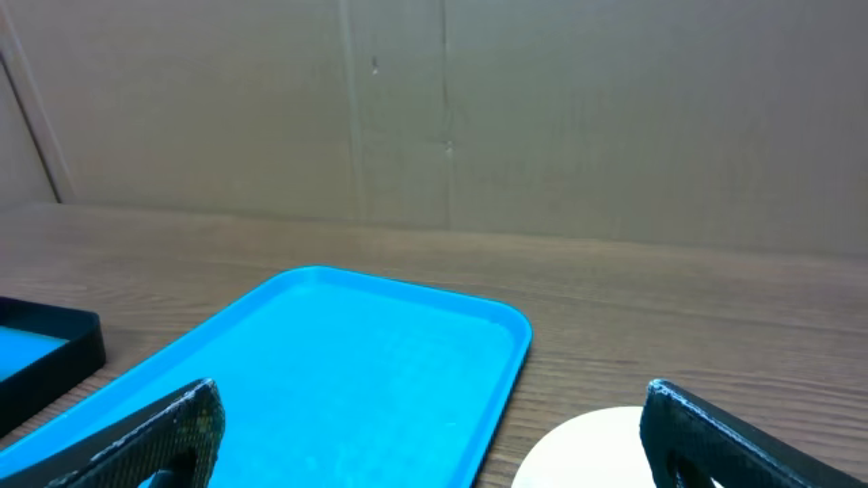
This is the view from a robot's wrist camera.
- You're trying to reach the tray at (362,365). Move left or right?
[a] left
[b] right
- a
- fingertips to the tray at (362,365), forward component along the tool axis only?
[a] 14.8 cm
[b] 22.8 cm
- b
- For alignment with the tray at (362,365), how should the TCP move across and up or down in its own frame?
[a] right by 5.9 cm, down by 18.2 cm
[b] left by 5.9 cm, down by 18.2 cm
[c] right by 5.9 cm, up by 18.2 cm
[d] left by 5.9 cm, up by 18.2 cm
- b
